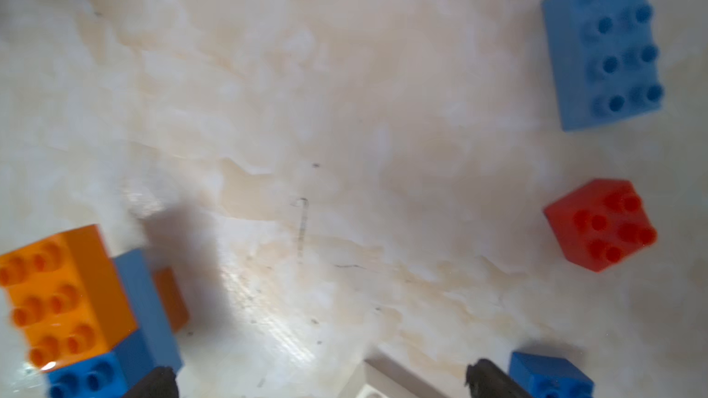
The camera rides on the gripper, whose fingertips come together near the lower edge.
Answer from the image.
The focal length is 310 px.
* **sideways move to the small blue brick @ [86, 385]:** left 95 millimetres
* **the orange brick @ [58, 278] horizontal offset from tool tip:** left 105 millimetres
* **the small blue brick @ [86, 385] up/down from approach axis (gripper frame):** down 26 millimetres
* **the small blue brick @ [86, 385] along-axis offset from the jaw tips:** 17 millimetres
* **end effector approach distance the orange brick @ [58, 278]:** 34 millimetres
